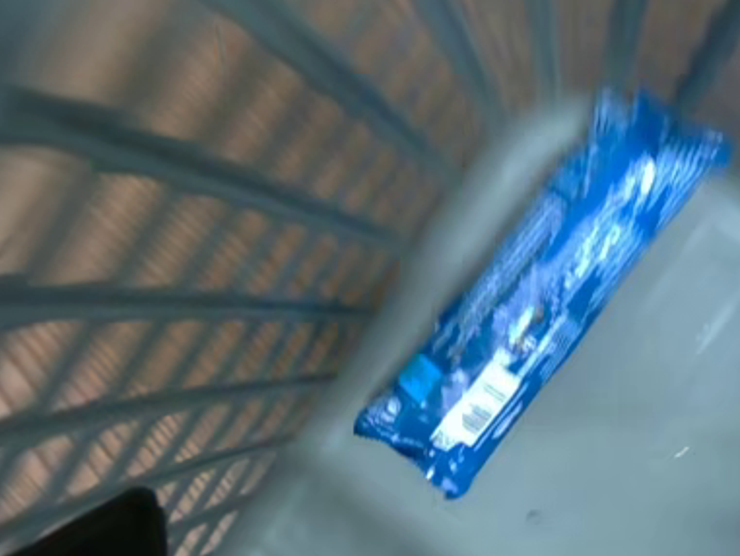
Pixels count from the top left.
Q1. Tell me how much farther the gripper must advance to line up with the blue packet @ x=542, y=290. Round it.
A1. Approximately 0.19 m

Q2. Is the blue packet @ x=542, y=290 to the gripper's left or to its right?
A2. Right

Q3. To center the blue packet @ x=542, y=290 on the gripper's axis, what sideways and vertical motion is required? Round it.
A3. Right 0.04 m; down 0.05 m

